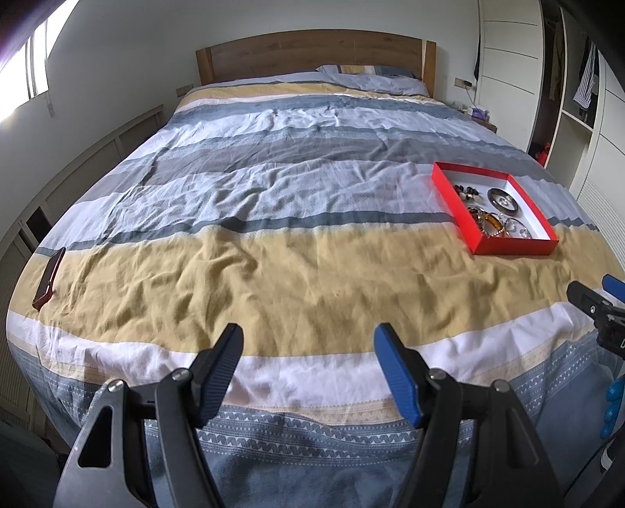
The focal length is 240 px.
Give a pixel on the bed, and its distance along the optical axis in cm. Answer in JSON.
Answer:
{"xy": [274, 242], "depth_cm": 30.2}

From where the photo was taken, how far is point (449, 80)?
1.329 m

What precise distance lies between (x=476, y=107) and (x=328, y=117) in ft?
6.021

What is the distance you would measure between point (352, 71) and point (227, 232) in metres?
1.702

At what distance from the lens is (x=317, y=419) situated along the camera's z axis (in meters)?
0.163

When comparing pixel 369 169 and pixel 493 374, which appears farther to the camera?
pixel 369 169

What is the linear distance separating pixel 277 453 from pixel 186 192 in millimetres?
439

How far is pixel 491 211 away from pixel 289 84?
1.357 meters

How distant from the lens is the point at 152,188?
44.1 centimetres

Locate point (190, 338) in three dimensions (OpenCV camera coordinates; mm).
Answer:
(-123, 78, 218)

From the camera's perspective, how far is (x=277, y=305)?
0.760 feet

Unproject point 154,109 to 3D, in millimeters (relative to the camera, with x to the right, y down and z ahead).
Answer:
(-1317, -1312, 1411)

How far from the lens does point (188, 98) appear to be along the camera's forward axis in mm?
1127

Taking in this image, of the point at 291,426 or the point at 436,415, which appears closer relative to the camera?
the point at 436,415

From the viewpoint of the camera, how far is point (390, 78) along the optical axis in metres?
1.207

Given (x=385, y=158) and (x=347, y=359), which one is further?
(x=385, y=158)

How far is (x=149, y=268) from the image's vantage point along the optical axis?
0.923 feet

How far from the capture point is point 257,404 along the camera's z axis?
177 mm
